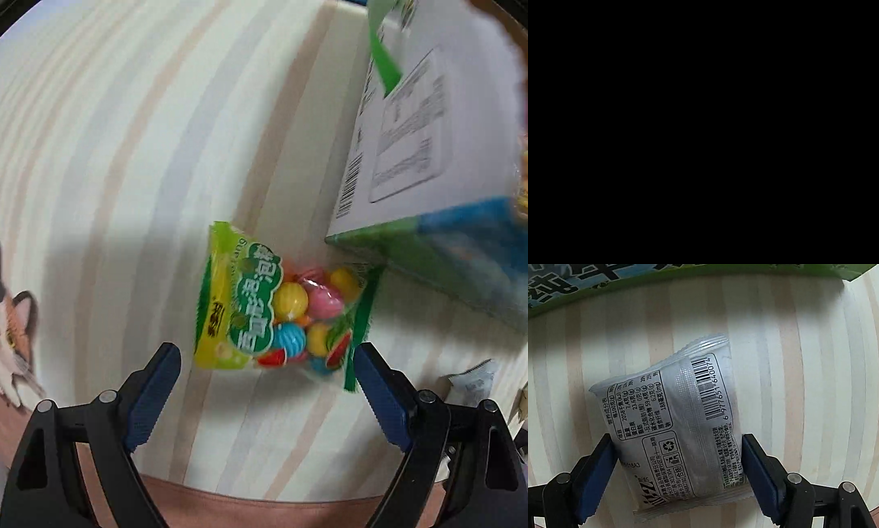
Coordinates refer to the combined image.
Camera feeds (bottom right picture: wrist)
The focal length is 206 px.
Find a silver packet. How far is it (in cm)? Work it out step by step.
Position in the image: (676, 420)
Edges: (613, 442), (738, 415)
Apparent span = sqrt((738 - 613)^2 + (442 - 415)^2) = 128 px
Real span: about 6.8 cm
Depth = focal length * real span / apparent span = 206 * 6.8 / 128 = 10.9 cm
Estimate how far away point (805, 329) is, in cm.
11.7
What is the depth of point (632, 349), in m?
0.13
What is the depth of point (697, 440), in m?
0.10
